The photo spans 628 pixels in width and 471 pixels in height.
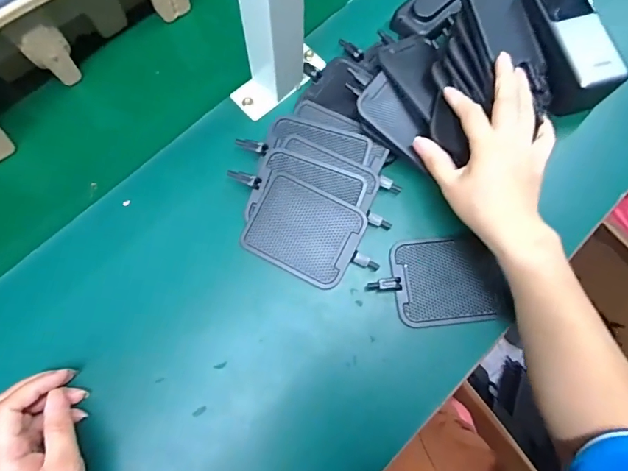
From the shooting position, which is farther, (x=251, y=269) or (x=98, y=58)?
(x=98, y=58)

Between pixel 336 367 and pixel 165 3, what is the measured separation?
0.399 meters

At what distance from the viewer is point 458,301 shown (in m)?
0.371

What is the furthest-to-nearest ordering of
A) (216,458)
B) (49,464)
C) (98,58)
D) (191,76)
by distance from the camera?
(191,76), (98,58), (216,458), (49,464)

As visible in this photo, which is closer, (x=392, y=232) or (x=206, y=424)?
(x=206, y=424)

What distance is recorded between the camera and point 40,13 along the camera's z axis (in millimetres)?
340

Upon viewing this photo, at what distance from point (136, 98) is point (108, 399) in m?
0.322

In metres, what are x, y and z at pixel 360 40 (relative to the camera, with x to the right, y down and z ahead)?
(0.050, -0.210, 0.443)

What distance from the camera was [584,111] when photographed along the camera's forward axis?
42.3 centimetres

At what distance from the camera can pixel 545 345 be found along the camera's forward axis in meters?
0.333

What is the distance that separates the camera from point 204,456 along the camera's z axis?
0.330m

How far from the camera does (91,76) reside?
1.417 ft

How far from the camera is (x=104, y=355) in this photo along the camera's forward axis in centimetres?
35.6

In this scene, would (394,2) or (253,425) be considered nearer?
(253,425)

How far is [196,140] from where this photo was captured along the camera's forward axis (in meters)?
0.396

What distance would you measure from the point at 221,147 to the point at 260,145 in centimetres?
3.6

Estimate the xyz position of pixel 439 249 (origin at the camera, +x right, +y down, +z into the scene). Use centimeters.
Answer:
(11.8, 1.4, 38.6)

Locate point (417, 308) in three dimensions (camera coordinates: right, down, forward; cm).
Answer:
(9.2, 6.5, 36.8)

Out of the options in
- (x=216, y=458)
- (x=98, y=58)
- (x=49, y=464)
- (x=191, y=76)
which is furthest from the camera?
(x=191, y=76)

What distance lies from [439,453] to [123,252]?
0.357m

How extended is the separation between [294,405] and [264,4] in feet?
1.036

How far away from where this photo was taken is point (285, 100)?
41.5cm

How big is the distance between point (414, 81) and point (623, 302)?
86.2cm
